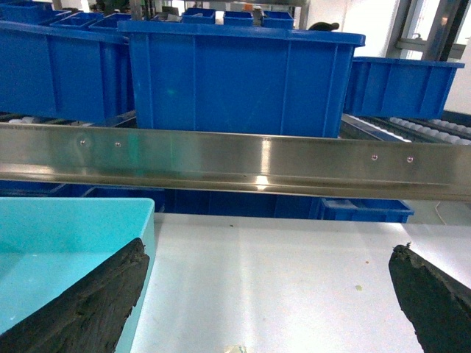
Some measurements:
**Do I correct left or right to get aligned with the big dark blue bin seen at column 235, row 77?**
left

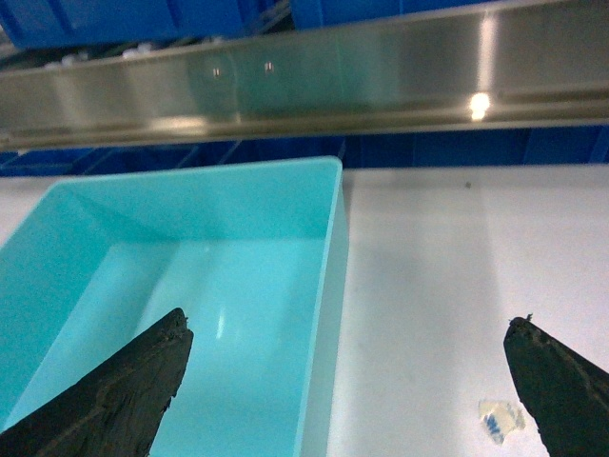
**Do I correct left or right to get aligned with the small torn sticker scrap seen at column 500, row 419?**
right

